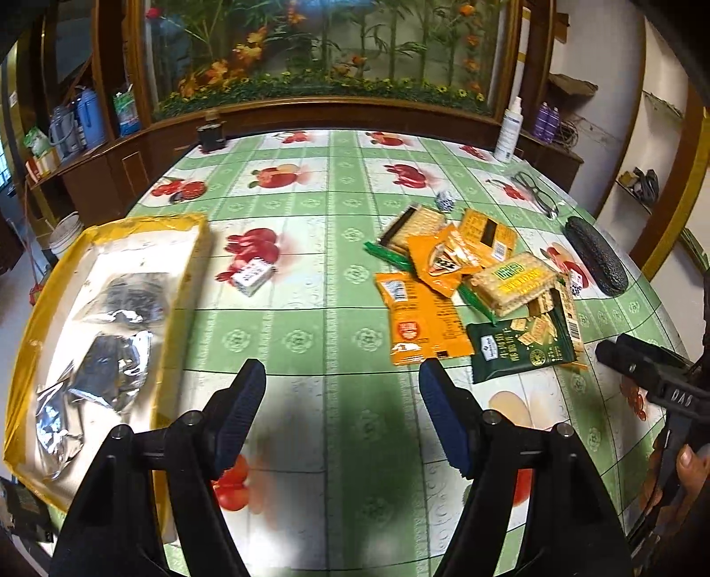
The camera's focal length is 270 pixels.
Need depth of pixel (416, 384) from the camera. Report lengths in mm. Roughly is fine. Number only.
180
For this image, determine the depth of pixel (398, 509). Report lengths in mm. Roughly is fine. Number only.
122
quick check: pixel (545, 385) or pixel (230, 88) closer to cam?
pixel (545, 385)
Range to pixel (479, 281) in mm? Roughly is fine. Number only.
218
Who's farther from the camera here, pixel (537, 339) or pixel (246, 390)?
pixel (537, 339)
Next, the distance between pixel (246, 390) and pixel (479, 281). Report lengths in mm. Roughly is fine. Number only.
206
